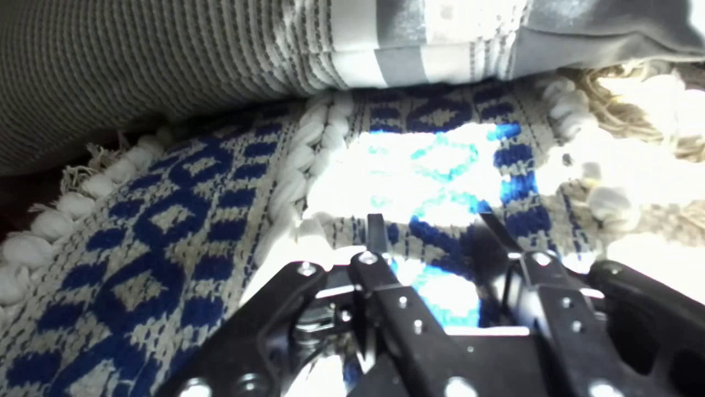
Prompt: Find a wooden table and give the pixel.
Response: I can't find the wooden table in this picture.

Prompt: How far away from the viewer does the spot at (313, 81) sit? Round it.
Response: 23 centimeters.

Prompt: how far apart the gray pillow at (264, 49) and the spot at (359, 112)
Round it.
Response: 7 centimeters.

